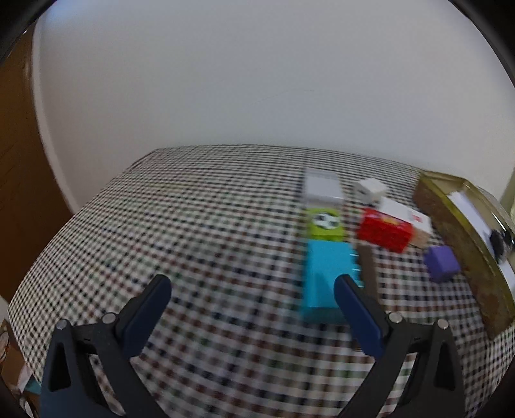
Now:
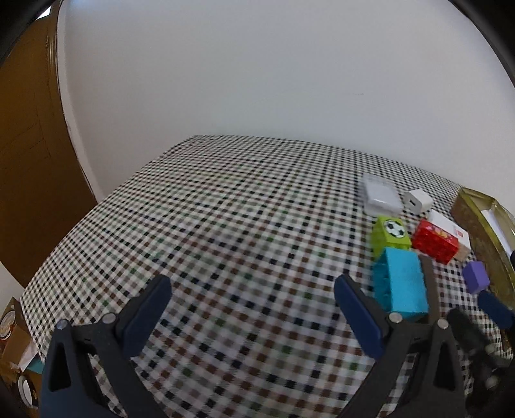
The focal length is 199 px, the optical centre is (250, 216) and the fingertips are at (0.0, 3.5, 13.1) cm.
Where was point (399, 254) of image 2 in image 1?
[327, 247]
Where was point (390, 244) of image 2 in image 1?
[318, 236]
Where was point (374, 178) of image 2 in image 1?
[316, 172]
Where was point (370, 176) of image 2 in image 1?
[315, 171]
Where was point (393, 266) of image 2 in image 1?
[317, 260]
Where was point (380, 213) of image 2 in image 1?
[319, 207]
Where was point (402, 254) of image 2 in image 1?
[331, 247]
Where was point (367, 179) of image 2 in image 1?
[309, 174]
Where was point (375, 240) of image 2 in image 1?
[308, 234]
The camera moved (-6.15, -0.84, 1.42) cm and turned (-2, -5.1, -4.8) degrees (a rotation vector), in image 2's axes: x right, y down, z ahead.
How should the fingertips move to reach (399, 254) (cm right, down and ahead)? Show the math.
Match in image 1: (327, 247)
Lens distortion: too large to triangulate
Estimated depth ≈ 14.6 cm
Right of the camera ≈ 14.1 cm
Down from the camera ≈ 3.6 cm
Offset = (right, down, depth) - fingertips = (14.1, 3.6, 14.6) - (0.0, 3.5, 13.1) = (14.1, 0.1, 1.5) cm
Would the fingertips close on that exact spot? no
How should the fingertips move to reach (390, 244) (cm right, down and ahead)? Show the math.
Match in image 1: (318, 236)
Lens distortion: too large to triangulate
Estimated depth ≈ 16.3 cm
Right of the camera ≈ 14.3 cm
Down from the camera ≈ 2.8 cm
Offset = (right, down, depth) - fingertips = (14.3, 2.8, 16.3) - (0.0, 3.5, 13.1) = (14.3, -0.7, 3.2) cm
Would the fingertips close on that exact spot? no
